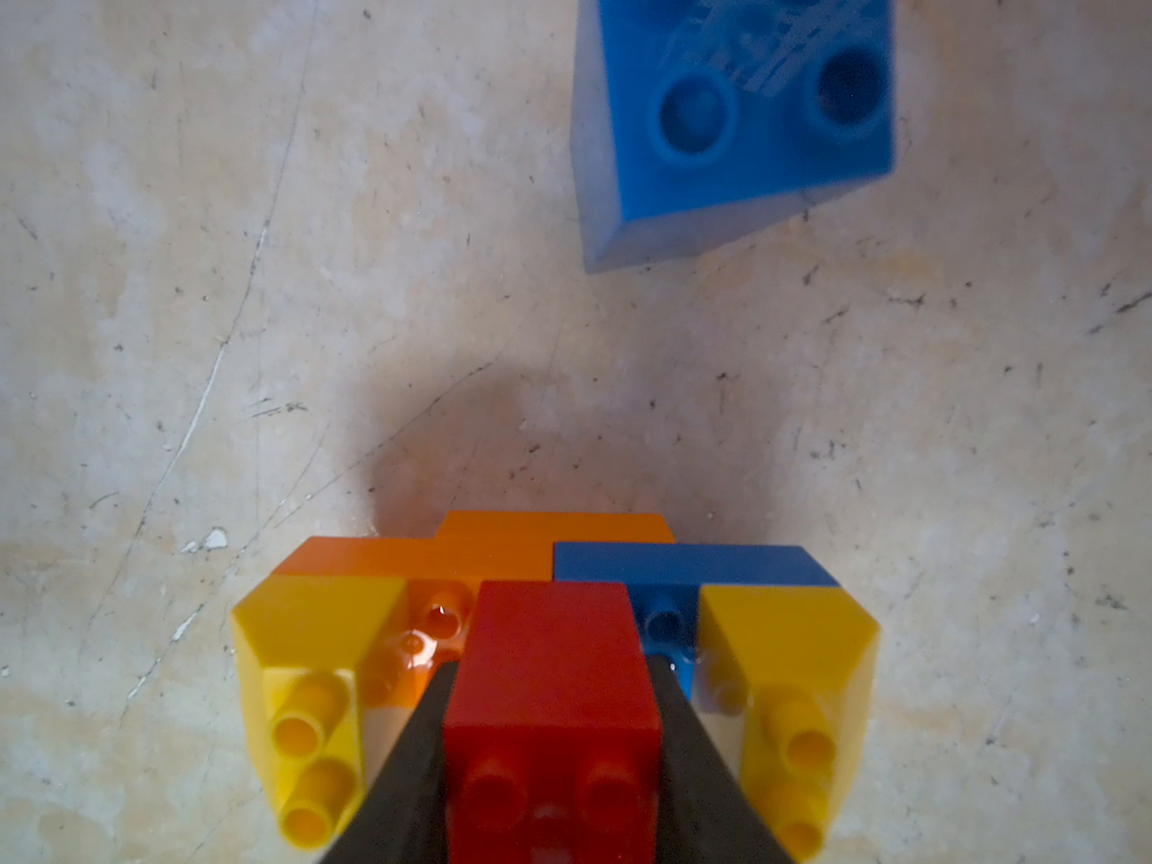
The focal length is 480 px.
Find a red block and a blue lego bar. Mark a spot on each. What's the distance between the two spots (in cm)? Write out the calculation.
Red block: pixel (552, 721), depth ≈ 6.6 cm
Blue lego bar: pixel (663, 571), depth ≈ 10.1 cm
Offset across the image ≈ 2.5 cm
Depth offset = 10.1 − 6.6 = 3.5 cm
Distance = √(offset across the image² + depth offset²) = √(2.5² + 3.5²) = 4.3 cm
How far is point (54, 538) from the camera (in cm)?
13.9
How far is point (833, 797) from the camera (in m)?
0.076
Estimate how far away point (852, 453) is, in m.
0.133
